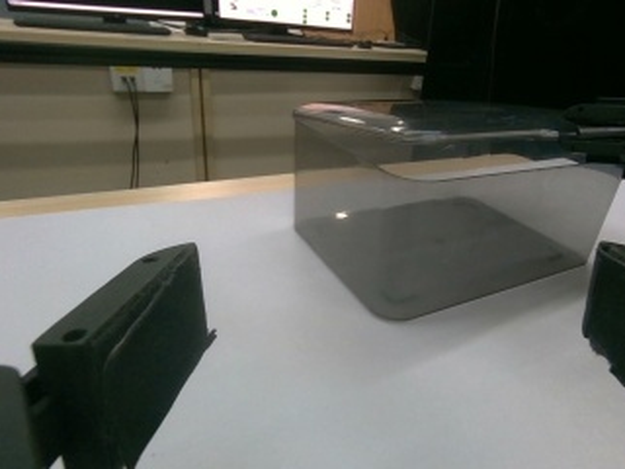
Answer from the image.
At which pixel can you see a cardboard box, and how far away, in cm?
There isn't a cardboard box in this view.
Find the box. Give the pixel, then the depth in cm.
[444, 210], 24.3 cm
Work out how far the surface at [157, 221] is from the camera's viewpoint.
38.3 cm
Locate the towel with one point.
The camera can't see the towel from here.
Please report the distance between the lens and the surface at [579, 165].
27.5 cm
